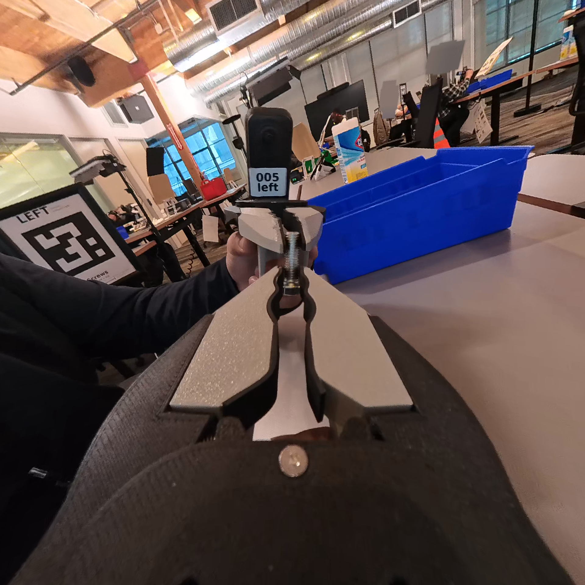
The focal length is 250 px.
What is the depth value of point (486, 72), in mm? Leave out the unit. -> 3294
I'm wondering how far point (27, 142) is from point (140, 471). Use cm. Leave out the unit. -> 533.8
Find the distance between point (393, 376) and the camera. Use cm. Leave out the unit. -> 7.2
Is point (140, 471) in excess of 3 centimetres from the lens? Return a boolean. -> true
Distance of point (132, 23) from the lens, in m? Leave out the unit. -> 3.476
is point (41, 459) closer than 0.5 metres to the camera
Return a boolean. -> true
